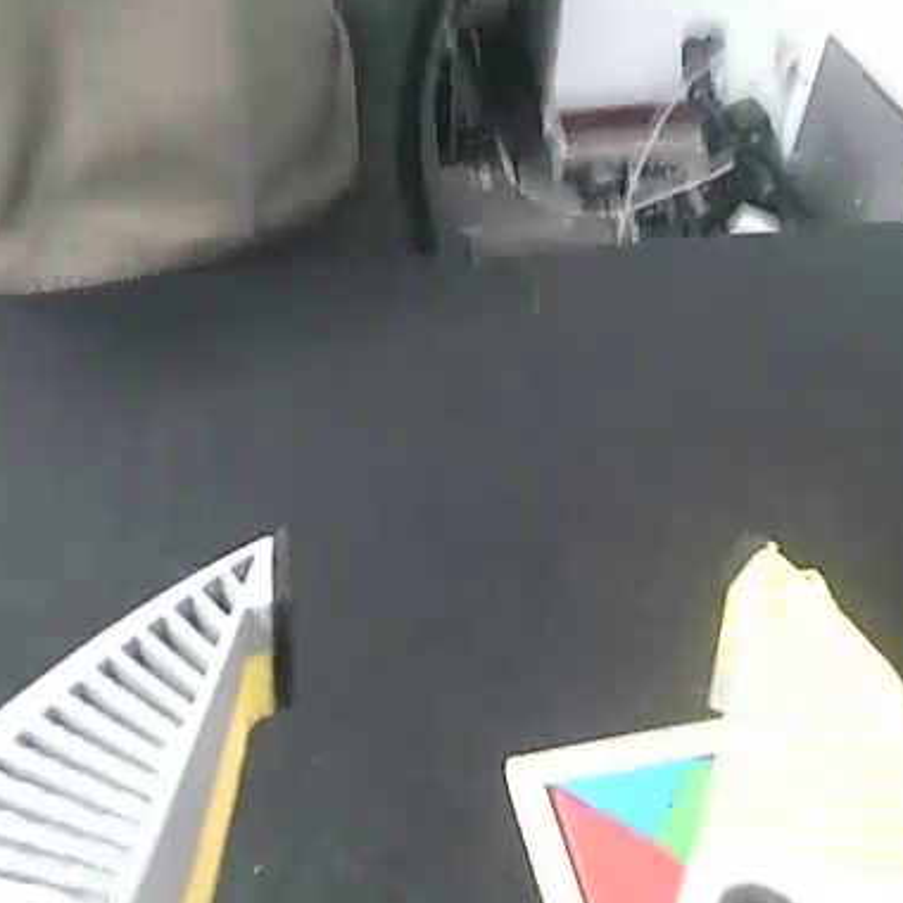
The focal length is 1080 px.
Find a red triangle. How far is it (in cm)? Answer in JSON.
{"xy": [630, 875], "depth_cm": 33.3}
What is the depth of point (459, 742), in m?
0.370
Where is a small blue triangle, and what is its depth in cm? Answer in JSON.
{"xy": [635, 794], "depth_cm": 35.0}
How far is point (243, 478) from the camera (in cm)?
45.9
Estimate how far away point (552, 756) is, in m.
0.362
